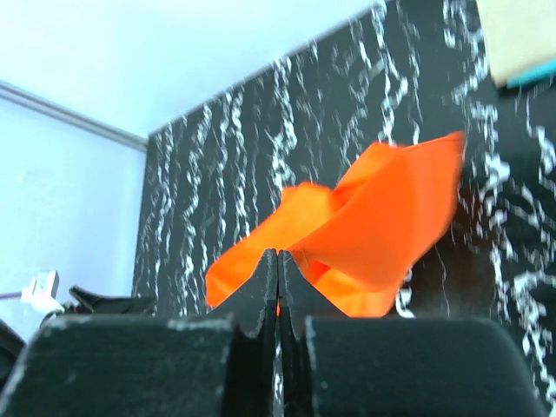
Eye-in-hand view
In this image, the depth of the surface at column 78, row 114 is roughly 88.6 centimeters.
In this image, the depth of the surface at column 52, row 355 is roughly 3.2 centimeters.
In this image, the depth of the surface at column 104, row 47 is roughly 67.2 centimeters.
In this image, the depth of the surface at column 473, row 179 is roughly 43.7 centimeters.
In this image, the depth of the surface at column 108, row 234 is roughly 91.1 centimeters.
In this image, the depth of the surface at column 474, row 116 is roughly 45.2 centimeters.
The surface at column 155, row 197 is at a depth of 91.1 centimeters.
